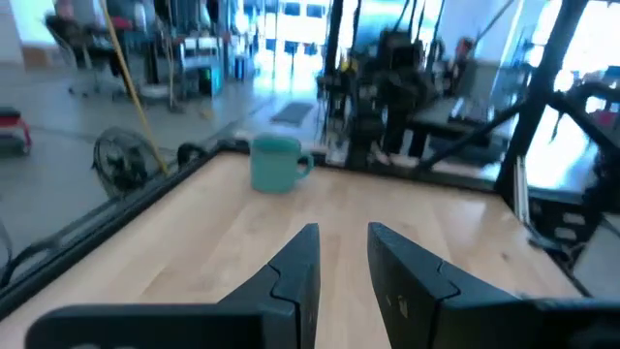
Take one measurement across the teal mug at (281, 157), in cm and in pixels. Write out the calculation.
Real span: about 12.4 cm
Opposite edges: (281, 136), (281, 192)
Apparent span = 192 - 136 = 56 px
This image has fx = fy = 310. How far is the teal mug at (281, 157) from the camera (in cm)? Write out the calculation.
Distance = focal length * real span / apparent span = 310 * 12.4 / 56 = 68.6 cm
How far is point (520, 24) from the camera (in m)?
2.738
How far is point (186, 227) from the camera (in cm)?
53.1
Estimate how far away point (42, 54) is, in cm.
485.1
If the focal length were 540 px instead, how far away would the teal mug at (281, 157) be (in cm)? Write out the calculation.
Distance = focal length * real span / apparent span = 540 * 12.4 / 56 = 119.6 cm
